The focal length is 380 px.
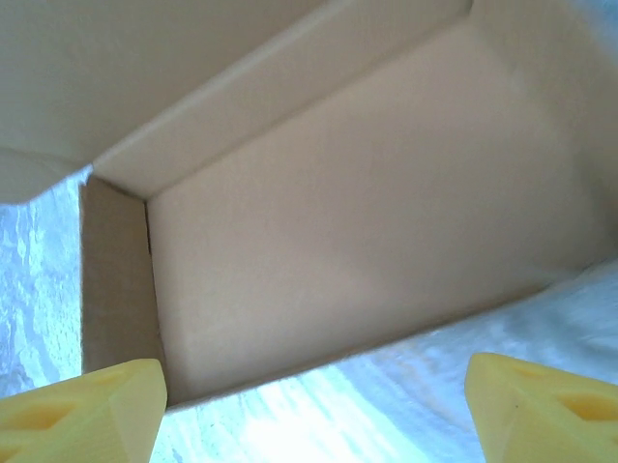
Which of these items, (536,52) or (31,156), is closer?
(536,52)

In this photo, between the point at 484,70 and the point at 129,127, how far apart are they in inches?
8.47

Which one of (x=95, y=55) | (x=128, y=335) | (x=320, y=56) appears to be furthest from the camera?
(x=128, y=335)

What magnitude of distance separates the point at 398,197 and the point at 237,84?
11.8 centimetres

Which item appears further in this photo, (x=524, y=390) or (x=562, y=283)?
(x=562, y=283)

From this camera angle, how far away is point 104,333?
232 mm

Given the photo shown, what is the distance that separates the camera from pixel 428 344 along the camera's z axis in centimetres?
18.5

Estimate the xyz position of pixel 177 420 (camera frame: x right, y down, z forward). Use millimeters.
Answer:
(-83, 120, 238)

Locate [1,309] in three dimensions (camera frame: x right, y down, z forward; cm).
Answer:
(-29.6, 7.5, 36.1)

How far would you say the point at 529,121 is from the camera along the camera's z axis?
191 millimetres

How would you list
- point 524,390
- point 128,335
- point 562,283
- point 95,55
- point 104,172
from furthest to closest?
point 104,172 > point 128,335 > point 95,55 > point 562,283 > point 524,390

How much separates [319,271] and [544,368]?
149 millimetres

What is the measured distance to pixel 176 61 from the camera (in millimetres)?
202

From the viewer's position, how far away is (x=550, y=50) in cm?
18.1

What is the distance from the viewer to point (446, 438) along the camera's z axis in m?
0.170

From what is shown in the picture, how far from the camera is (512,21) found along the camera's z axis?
20.4 cm

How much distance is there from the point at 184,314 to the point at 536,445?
23.0 centimetres

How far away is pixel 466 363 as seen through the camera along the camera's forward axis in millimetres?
175

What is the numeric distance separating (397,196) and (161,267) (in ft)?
0.586

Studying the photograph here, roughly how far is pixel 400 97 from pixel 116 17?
0.510 feet

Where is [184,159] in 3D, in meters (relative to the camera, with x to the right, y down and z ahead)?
(-0.090, -0.053, 0.273)

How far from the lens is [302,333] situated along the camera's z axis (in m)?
0.216

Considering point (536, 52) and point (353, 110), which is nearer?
point (536, 52)
